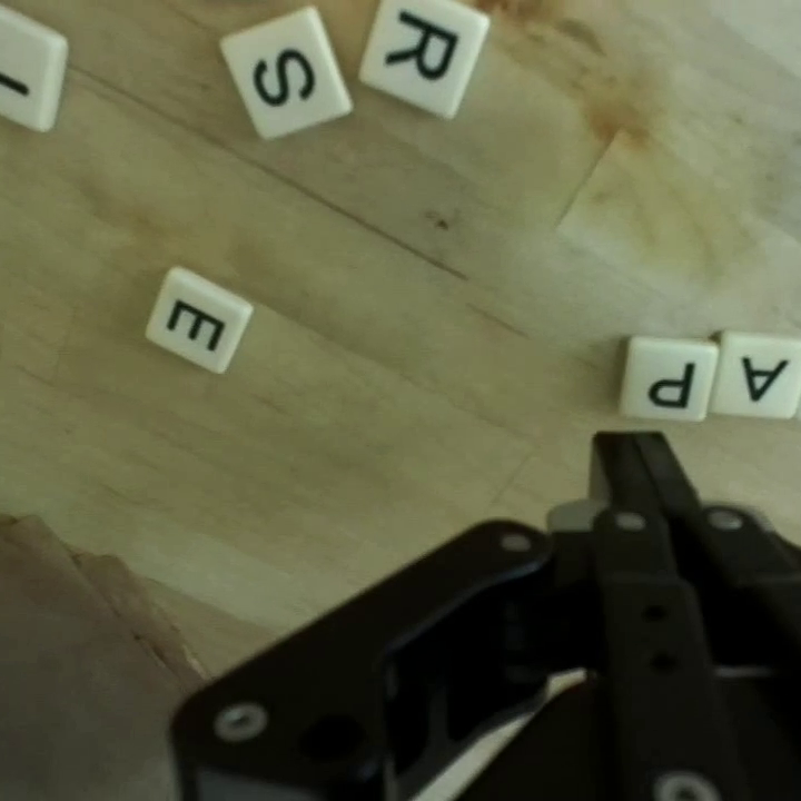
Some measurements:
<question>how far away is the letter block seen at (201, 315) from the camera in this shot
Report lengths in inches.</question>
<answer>7 inches</answer>
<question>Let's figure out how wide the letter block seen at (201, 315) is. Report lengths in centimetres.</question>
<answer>2 centimetres</answer>
